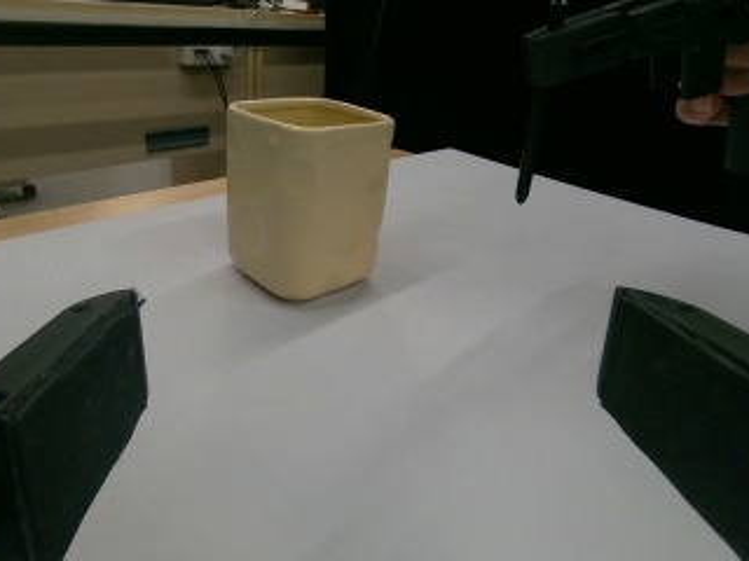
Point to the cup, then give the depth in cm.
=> column 307, row 195, 28 centimetres
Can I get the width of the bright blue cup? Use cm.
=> not found
